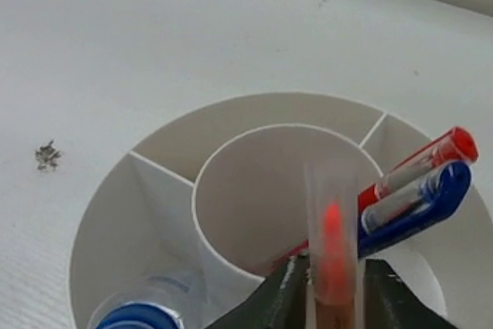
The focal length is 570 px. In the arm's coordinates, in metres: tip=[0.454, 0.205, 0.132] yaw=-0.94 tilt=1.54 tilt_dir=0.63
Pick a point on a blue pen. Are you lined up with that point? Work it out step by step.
Blue pen: pixel (416, 195)
Going straight down, the gripper lands at: (332, 271)
Gap right in the picture ≈ 0.019 m
Gap up in the picture ≈ 0.011 m
Picture right, in the arm's axes = (cos(yaw), sin(yaw)) = (cos(-0.94), sin(-0.94)) = (0.590, -0.808)
Picture up, in the arm's axes = (-sin(yaw), cos(yaw)) = (0.808, 0.590)
Move = gap right * picture right + gap up * picture up = 0.019 * (0.590, -0.808) + 0.011 * (0.808, 0.590) = (0.020, -0.009) m
New position = tip + move = (0.454, 0.205) + (0.020, -0.009) = (0.474, 0.196) m
Distance to move = sqrt(0.020^2 + (-0.009)^2) = 0.022 m
Lined up (within 0.02 m)? 0.022 >= 0.02, so no
